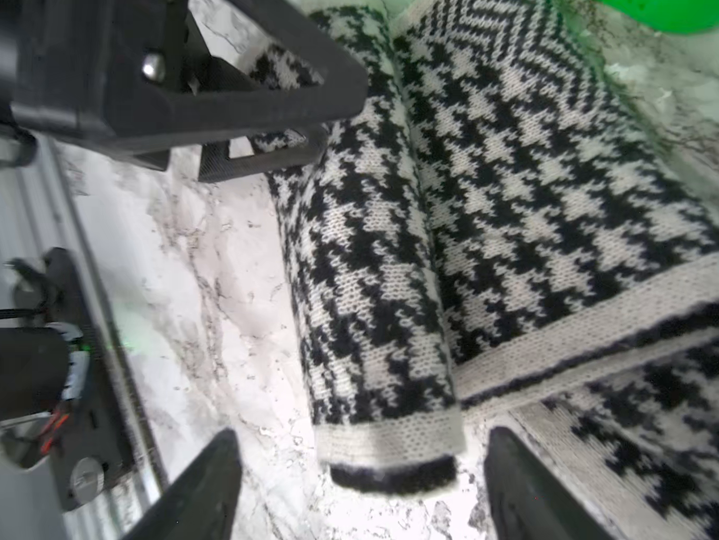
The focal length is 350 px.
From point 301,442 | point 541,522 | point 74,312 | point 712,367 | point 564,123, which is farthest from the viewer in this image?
point 74,312

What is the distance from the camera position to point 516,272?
0.171 m

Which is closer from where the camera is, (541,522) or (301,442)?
(541,522)

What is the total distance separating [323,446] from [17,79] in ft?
0.530

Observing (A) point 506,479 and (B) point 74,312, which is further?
(B) point 74,312

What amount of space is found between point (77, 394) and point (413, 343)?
0.291m

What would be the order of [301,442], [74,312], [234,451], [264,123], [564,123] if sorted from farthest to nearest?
[74,312] → [301,442] → [564,123] → [264,123] → [234,451]

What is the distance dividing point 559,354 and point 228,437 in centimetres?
13.5

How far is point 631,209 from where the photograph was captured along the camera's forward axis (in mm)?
153

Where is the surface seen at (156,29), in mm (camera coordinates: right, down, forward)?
(-59, -66, 99)

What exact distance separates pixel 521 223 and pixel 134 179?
0.327 m

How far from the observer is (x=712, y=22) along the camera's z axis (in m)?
0.172

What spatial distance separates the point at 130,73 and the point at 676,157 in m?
0.258

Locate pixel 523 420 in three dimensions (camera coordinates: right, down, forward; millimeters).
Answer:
(88, 74, 194)

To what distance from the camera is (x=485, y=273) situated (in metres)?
0.178

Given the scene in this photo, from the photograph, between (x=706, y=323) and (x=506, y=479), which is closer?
(x=506, y=479)

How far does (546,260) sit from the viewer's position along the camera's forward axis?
166mm

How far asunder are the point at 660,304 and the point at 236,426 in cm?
25.2

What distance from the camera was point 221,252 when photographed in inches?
10.92

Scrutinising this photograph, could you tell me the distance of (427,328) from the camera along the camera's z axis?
15.2 centimetres

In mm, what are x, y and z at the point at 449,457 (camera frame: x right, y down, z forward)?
(36, 69, 144)

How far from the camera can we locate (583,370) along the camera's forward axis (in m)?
0.155

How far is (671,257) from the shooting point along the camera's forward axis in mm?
141
